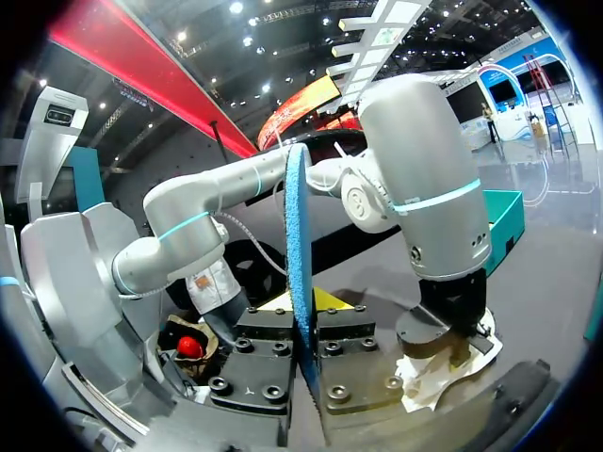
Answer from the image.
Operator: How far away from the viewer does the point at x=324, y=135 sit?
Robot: About 8.3 ft.
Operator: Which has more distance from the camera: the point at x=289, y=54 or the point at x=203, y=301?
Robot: The point at x=289, y=54.
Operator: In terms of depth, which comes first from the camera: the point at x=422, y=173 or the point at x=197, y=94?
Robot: The point at x=422, y=173.
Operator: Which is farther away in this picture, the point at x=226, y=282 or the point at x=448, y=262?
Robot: The point at x=226, y=282.
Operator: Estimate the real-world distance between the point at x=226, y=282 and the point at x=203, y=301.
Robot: About 0.7 ft.
